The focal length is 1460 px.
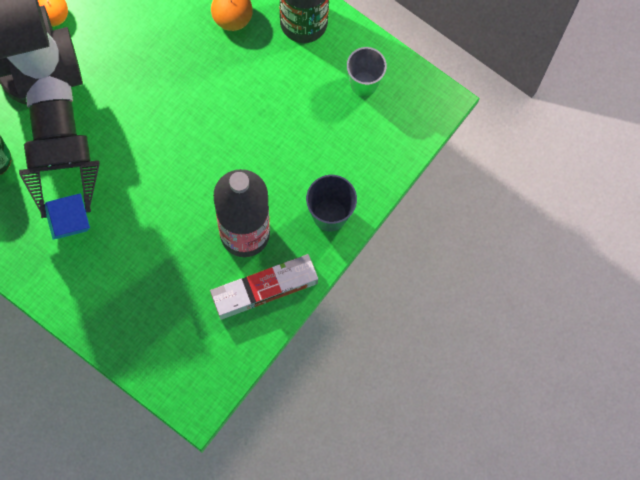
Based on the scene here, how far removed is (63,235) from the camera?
2.46 meters

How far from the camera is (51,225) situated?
244.5cm

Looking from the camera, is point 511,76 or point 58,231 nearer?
point 58,231

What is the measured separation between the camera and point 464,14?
3295 mm

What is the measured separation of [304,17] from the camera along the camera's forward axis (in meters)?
2.54

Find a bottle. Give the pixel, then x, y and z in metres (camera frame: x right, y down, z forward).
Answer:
(242, 212), at (-0.123, -0.043, 2.314)

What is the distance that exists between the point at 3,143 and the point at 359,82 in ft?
2.04

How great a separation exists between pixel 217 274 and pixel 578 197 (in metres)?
1.14

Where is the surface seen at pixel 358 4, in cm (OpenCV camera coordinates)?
(9.2, -56.1, 348.4)

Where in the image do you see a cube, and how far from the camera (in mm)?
(66, 216), 2443 mm

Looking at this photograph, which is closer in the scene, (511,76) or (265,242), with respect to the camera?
(265,242)

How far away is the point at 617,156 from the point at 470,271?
0.45 meters

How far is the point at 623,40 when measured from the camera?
11.401 feet

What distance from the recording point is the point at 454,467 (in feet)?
10.53

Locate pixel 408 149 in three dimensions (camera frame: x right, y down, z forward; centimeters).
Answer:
(15.8, -16.1, 261.1)

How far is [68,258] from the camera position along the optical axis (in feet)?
8.36

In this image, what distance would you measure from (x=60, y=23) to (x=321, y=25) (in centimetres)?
47.1

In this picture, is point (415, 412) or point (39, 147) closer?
point (39, 147)

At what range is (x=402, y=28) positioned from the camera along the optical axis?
136.64 inches
